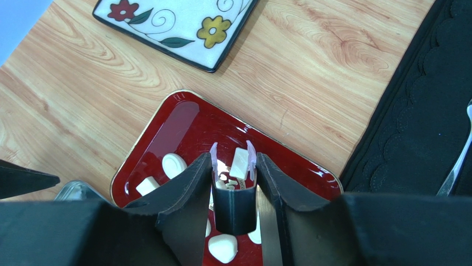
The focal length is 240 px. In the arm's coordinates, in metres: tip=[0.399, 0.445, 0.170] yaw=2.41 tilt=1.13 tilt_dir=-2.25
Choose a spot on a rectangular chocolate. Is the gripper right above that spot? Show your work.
Rectangular chocolate: pixel (239, 163)
Spot straight below the gripper: (247, 174)
Gap right in the picture ≈ -0.008 m
Gap up in the picture ≈ 0.012 m
Picture right, in the arm's axes = (cos(yaw), sin(yaw)) = (cos(2.41), sin(2.41)) = (-0.744, 0.668)
Picture up, in the arm's axes = (-sin(yaw), cos(yaw)) = (-0.668, -0.744)
Move = gap right × picture right + gap up × picture up = -0.008 × (-0.744, 0.668) + 0.012 × (-0.668, -0.744) = (-0.002, -0.014) m
Target = tip + move = (0.399, 0.445) + (-0.002, -0.014) = (0.397, 0.431) m
Length of the move = √((-0.002)² + (-0.014)²) = 0.014 m
Lined up (within 0.02 m)? 0.014 < 0.02, so yes
